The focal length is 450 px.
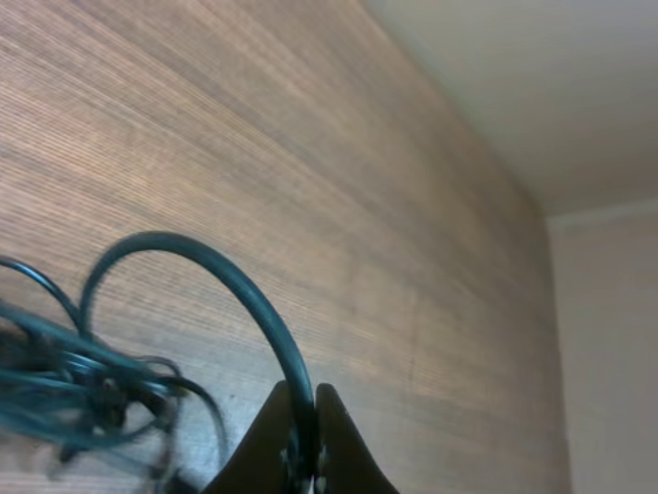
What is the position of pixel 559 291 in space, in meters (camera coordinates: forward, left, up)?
(0.825, -0.420, -0.081)

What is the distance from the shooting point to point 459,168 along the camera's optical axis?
0.595 metres

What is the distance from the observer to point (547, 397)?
0.693 meters

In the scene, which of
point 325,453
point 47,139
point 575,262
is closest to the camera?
point 325,453

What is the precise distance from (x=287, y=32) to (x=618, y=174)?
62.5 cm

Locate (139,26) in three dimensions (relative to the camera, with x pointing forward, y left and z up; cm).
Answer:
(26.7, 11.7, 13.5)

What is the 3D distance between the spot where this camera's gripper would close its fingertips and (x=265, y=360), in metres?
0.208

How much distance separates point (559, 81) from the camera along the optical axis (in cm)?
57.2

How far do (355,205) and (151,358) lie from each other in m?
0.229

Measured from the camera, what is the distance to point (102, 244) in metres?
0.227

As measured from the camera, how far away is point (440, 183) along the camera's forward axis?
1.785 feet

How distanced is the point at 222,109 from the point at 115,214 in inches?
4.47

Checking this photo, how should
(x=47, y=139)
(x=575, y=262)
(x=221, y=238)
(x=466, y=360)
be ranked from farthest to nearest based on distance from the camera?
(x=575, y=262), (x=466, y=360), (x=221, y=238), (x=47, y=139)

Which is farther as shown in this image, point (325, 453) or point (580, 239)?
point (580, 239)

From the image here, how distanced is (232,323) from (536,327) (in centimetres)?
58.3

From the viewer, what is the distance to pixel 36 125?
0.698ft

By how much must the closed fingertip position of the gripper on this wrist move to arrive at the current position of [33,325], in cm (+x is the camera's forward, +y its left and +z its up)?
(10.0, 12.9, -0.2)

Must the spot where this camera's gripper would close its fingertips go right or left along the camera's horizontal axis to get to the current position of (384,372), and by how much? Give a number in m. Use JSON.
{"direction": "right", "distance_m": 0.053}

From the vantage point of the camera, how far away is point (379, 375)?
0.384m

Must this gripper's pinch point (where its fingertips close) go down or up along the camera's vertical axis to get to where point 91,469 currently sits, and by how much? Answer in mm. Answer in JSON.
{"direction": "down", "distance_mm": 72}

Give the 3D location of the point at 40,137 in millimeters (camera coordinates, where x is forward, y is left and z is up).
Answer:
(213, 144, 54)

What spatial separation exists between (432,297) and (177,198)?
305 millimetres

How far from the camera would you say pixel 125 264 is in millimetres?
235

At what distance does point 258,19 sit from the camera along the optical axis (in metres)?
0.350

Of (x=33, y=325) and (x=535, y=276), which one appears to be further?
(x=535, y=276)

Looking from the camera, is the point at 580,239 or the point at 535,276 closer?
the point at 535,276

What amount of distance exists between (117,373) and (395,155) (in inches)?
13.83
